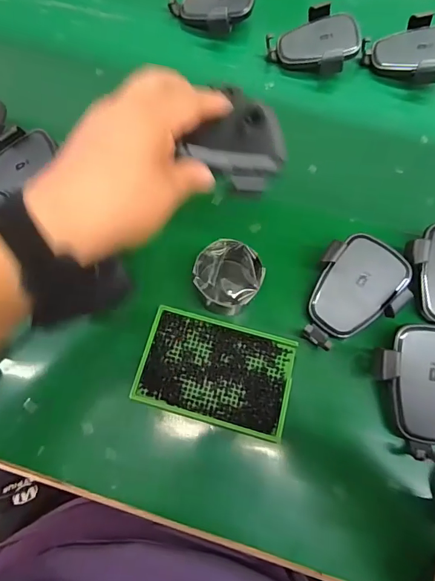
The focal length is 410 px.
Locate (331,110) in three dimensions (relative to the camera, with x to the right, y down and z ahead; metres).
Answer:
(0.149, -0.237, 0.525)

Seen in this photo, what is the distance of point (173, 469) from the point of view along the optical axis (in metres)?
0.603

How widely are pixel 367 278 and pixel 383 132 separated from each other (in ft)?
0.754

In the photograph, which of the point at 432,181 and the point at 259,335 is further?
the point at 432,181

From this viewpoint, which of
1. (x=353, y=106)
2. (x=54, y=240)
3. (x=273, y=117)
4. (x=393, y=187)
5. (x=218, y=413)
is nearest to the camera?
(x=54, y=240)

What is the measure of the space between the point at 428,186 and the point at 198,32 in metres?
0.371

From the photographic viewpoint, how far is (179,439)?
611 millimetres

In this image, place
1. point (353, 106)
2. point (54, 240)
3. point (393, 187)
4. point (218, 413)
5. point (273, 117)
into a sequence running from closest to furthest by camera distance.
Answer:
point (54, 240)
point (273, 117)
point (218, 413)
point (393, 187)
point (353, 106)

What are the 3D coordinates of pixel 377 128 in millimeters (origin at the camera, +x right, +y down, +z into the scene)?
(205, -209, 517)

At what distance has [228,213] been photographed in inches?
19.33

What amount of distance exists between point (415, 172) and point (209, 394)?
1.158 ft

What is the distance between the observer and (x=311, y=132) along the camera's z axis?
50.9 cm

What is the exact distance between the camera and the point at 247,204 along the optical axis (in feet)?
1.606

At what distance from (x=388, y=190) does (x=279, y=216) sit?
0.415 feet

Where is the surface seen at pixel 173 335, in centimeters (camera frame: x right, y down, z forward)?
(-4.3, 4.3, 39.6)

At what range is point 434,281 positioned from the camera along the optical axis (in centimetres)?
41.0

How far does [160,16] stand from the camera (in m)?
0.554

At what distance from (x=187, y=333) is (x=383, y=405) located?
195 millimetres

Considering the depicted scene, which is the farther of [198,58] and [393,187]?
[198,58]

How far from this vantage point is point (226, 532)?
0.592m

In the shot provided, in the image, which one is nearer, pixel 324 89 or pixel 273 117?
pixel 273 117

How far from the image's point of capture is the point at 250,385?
382 millimetres

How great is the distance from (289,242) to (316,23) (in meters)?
0.308
